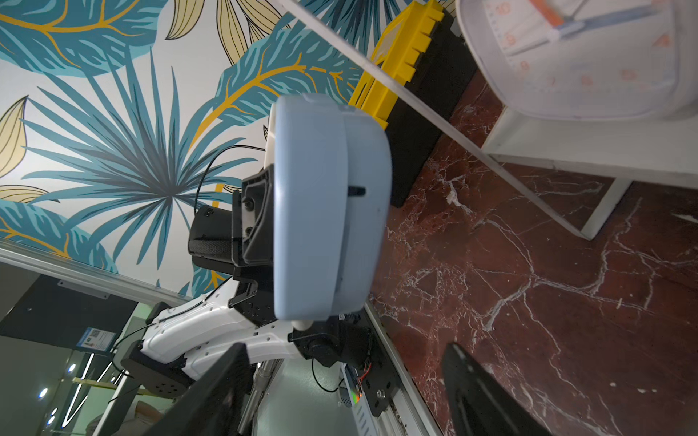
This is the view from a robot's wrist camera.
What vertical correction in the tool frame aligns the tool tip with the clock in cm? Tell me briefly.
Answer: Roughly 9.8 cm up.
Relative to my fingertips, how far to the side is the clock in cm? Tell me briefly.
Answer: Looks like 11.0 cm right.
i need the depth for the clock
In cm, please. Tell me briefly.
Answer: Approximately 11.8 cm.
